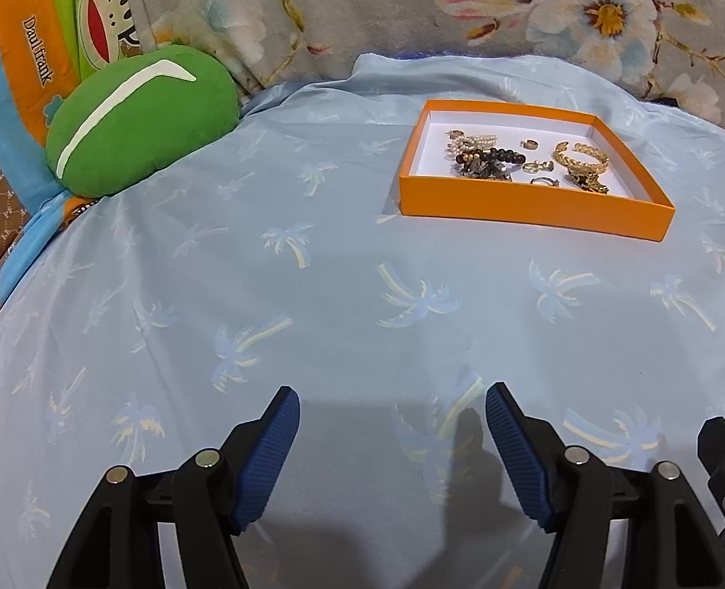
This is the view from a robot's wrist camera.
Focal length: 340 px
Input: i need the depth for the point at (x=370, y=174)
Output: 285 mm
Input: Can you tell me whether the point at (x=369, y=36) or the point at (x=390, y=524) is closer to the camera?
Output: The point at (x=390, y=524)
Input: The point at (x=187, y=339) and the point at (x=294, y=153): which is further from the camera?
Output: The point at (x=294, y=153)
Input: Tell me which of the point at (x=338, y=143) and the point at (x=659, y=198) is more distant from the lens.
Output: The point at (x=338, y=143)
Input: What is the true 3D distance from the point at (x=369, y=36) to the point at (x=659, y=198)?
Output: 462 mm
